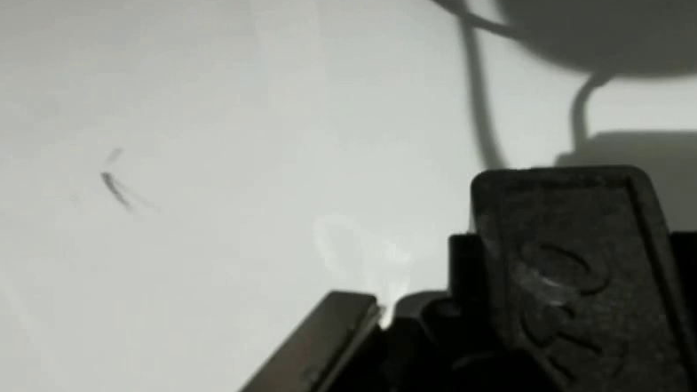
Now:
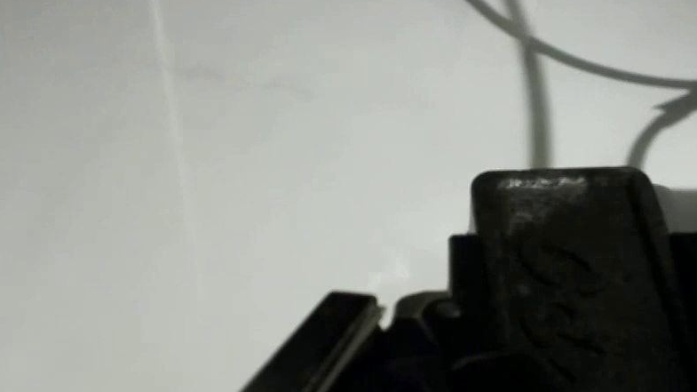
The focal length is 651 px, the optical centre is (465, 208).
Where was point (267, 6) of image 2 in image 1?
out of view
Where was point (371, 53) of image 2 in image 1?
[43, 69]
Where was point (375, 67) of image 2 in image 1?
[47, 80]
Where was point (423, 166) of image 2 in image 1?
[89, 147]
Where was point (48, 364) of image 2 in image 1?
out of view
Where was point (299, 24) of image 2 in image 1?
out of view
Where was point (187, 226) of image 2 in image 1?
out of view
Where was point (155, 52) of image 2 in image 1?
out of view
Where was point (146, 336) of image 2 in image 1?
out of view
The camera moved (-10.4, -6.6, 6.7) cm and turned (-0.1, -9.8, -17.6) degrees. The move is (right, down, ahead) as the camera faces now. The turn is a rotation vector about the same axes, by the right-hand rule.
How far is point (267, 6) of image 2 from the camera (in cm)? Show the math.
Match in image 1: out of view, so can't triangulate
Depth ≈ 44.8 cm
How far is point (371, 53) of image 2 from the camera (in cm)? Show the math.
Match in image 1: (43, 69)
Lens distortion: small
Without the rotation = (43, 69) rotated by (0.1, 9.8, 17.6) degrees = (240, -16)
Parallax in x = 240 - 371 = -131 px
Pixels from centre = 240 - 465 = -225 px
Depth = (focal length × move right - pixels from centre × move ahead) / parallax = (651 × (-10.4) - (-225) × 6.7) / (-131) = (-6770.4 - (-1507.5)) / (-131) = -5262.9 / (-131) = 40.2 cm
